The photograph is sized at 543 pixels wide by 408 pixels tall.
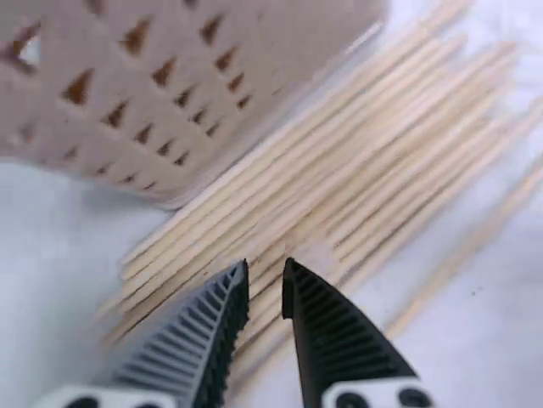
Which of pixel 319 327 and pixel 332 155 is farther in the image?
pixel 332 155

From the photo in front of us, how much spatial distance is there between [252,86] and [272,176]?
52mm

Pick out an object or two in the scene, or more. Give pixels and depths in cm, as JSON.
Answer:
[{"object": "basket wall", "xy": [169, 85], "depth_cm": 10.3}, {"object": "chopsticks", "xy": [357, 169], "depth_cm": 17.4}]

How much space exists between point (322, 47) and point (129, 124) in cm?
8.7

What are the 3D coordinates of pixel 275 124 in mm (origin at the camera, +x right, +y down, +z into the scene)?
(1, -38, 183)

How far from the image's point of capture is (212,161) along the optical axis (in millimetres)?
174

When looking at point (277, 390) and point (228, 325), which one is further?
point (277, 390)

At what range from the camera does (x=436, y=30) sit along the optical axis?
0.179 metres

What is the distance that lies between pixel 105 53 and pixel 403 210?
13.3 centimetres

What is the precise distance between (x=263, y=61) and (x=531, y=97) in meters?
0.126

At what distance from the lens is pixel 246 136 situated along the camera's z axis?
177 millimetres

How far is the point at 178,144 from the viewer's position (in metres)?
0.136

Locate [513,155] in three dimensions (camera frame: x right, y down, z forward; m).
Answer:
(0.105, -0.021, 0.167)

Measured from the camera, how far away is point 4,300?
19.8 centimetres

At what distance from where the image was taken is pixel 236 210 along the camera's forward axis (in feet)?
0.597

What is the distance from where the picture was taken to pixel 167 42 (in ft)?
0.290

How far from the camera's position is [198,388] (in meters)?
0.079
